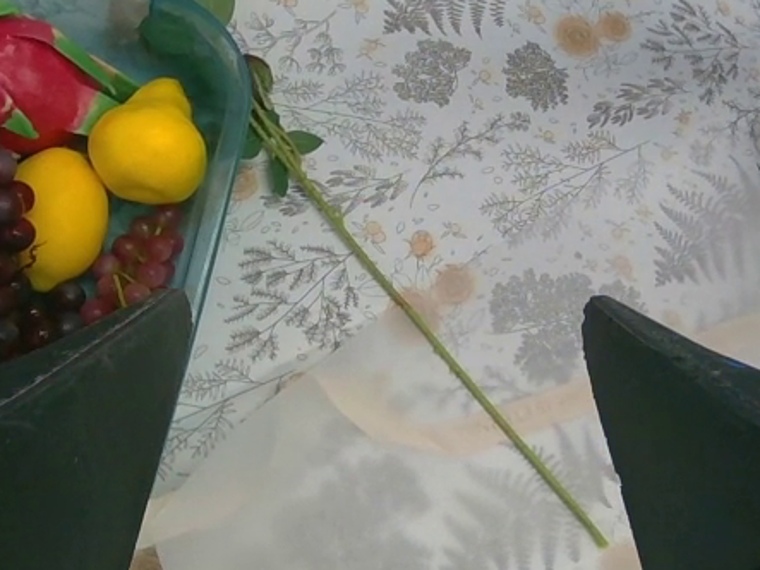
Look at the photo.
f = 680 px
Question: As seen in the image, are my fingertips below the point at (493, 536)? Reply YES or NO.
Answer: NO.

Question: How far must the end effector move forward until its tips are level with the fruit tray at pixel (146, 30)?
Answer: Approximately 0.303 m.

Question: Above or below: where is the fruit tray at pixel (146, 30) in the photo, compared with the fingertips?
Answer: Above.

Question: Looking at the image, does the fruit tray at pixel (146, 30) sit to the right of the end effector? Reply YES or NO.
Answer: NO.

